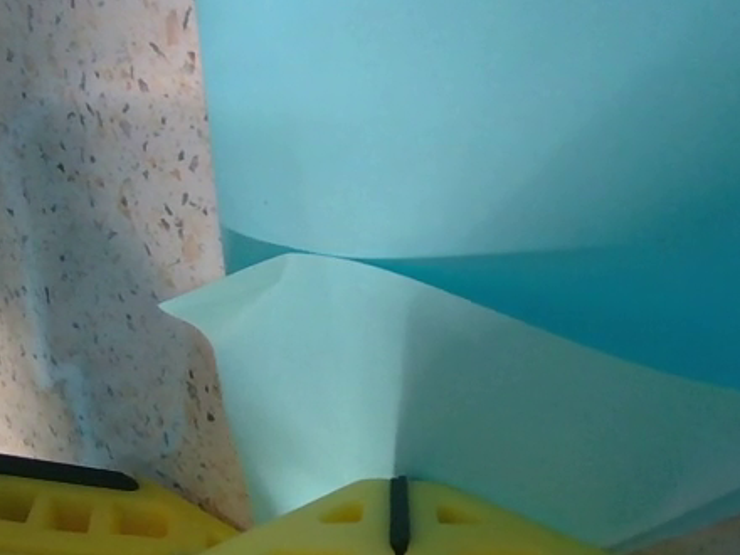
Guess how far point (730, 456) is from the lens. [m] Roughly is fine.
0.06 m.

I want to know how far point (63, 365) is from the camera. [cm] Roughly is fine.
16 cm.

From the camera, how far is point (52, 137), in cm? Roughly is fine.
14 cm.

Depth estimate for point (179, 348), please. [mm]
126 mm.

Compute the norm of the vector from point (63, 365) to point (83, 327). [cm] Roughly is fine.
2 cm.

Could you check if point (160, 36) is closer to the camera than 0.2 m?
Yes.

